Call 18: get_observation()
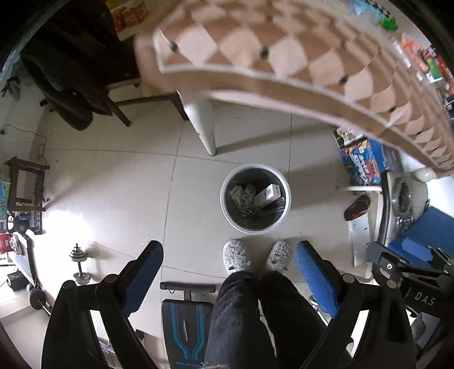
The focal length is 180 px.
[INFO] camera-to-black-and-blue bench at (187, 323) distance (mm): 709
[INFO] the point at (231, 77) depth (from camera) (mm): 214
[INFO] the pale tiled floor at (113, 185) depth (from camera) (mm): 874
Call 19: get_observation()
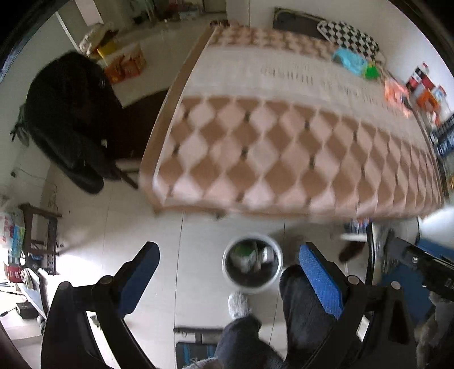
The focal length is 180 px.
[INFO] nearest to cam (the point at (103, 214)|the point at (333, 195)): point at (333, 195)
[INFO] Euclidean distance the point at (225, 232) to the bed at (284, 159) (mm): 760
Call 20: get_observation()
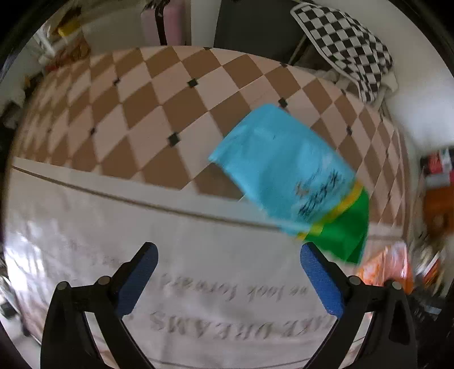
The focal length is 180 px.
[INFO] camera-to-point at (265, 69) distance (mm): 236
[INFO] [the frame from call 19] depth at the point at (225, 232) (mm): 983
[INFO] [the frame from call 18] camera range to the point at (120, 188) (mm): 873
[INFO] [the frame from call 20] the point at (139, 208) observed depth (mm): 185
